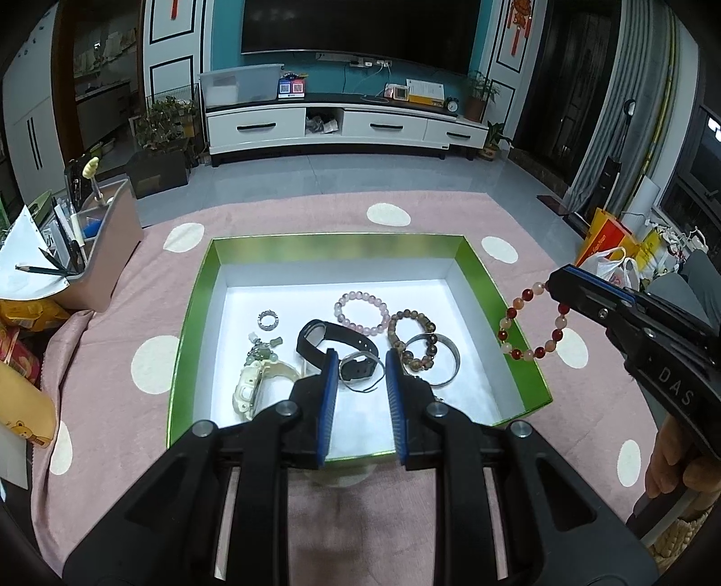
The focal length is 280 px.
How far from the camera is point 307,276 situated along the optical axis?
30.2 centimetres

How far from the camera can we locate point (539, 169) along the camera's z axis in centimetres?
208.1

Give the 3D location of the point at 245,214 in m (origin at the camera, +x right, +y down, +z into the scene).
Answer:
(-0.178, -0.110, 0.393)

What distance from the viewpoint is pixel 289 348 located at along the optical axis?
0.839ft

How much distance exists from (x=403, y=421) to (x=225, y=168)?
1781 millimetres

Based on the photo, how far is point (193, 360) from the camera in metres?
0.18

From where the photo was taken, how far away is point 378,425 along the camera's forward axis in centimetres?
21.4

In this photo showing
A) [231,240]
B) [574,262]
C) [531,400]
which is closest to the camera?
[531,400]

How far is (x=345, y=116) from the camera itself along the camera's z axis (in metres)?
1.49

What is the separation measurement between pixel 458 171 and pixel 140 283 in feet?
6.61

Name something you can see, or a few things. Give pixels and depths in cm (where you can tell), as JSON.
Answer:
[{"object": "pen bin", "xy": [106, 253]}, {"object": "brown bead bracelet", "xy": [411, 336]}, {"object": "pale bracelet", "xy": [253, 388]}, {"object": "pink dotted rug", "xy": [135, 325], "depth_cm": 24.0}, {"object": "black watch", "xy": [336, 345]}, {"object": "green box", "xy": [523, 367]}]

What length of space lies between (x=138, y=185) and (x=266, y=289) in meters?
1.55

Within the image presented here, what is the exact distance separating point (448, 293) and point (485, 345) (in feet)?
0.29

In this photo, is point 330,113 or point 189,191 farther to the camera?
point 330,113

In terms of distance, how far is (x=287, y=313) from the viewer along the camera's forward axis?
11.14 inches

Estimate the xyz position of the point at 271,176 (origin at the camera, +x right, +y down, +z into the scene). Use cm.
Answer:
(-49.9, -61.1, 141.0)

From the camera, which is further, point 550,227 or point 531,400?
point 550,227

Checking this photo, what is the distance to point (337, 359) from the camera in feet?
0.38
